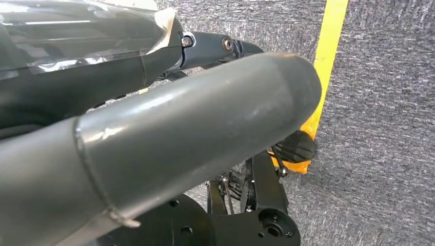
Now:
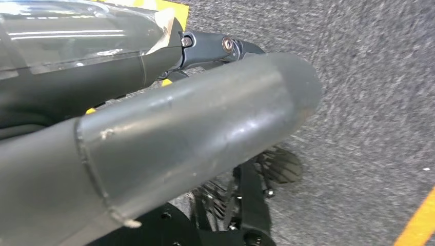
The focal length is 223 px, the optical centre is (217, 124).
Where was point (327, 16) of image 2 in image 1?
out of view
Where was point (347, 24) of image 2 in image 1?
out of view
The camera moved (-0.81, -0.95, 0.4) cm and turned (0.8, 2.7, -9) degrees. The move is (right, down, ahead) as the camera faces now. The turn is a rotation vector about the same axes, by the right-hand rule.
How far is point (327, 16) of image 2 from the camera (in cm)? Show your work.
In image 1: out of view, so can't triangulate
Depth by eye: about 55.2 cm
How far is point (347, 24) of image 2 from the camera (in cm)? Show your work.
In image 1: out of view, so can't triangulate
Depth by eye: about 53.9 cm
